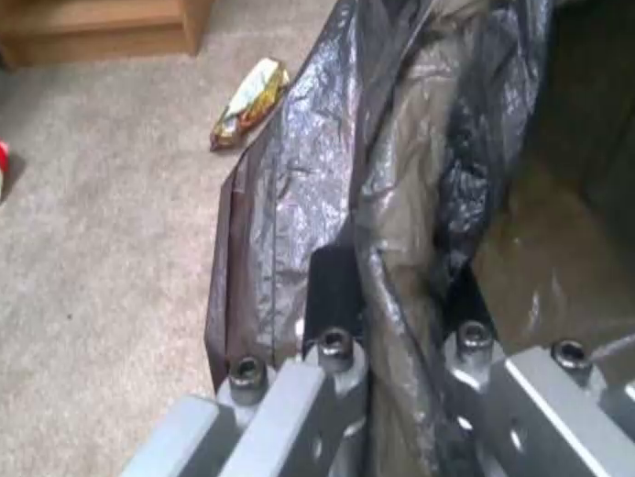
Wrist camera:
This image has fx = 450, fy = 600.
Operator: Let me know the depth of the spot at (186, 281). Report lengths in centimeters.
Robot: 60.9cm
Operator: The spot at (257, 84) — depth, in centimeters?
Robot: 79.8cm
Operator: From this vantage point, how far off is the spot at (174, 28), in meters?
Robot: 0.916m
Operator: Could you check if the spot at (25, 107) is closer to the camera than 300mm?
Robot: no
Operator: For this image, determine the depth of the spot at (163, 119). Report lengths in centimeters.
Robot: 81.1cm
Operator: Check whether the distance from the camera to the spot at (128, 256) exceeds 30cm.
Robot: yes
